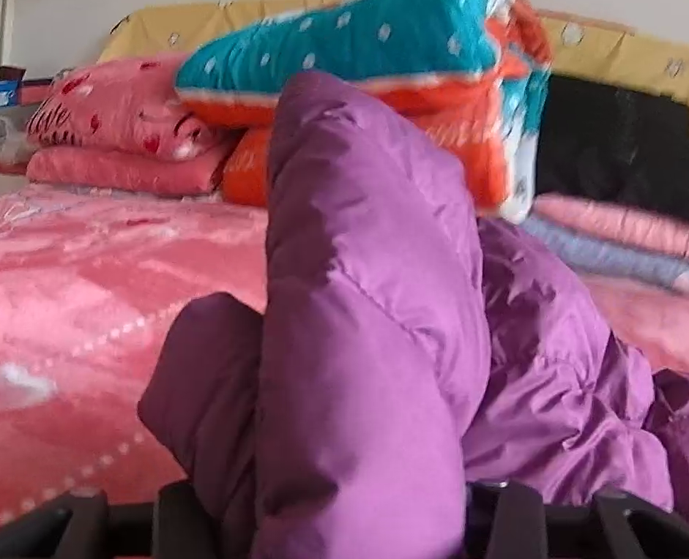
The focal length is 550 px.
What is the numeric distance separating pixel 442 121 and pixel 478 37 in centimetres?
14.7

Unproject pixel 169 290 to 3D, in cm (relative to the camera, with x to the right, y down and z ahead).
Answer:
(-19.7, 1.0, 60.3)

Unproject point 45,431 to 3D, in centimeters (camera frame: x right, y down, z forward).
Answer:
(-20.6, 9.9, 32.9)

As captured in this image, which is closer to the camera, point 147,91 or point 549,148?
point 549,148

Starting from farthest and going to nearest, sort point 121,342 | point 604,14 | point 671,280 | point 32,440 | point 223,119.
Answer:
point 604,14, point 223,119, point 671,280, point 121,342, point 32,440

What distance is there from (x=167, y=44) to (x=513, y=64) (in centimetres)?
109.0

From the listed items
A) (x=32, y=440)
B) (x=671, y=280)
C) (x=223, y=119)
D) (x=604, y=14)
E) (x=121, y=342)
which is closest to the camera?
(x=32, y=440)

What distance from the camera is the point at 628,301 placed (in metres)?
0.78

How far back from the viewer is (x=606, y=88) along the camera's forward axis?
38.11 inches

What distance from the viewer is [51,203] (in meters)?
1.04

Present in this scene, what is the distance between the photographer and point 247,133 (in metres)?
1.06

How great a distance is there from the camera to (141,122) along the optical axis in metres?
1.07

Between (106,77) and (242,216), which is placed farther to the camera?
(106,77)

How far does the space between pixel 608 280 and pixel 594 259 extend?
4.5 cm

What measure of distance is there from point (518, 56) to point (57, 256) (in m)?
0.86

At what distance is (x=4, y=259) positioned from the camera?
26.31 inches

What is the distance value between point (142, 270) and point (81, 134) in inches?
26.88

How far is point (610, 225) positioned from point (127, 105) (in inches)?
38.85

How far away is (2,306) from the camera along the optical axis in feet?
1.70

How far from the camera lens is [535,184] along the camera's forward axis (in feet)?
3.02

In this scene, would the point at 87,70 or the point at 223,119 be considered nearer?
the point at 223,119

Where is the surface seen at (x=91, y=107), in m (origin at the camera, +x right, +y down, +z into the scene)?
(-0.576, -0.405, 1.135)

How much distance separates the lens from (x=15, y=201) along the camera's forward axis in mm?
1063
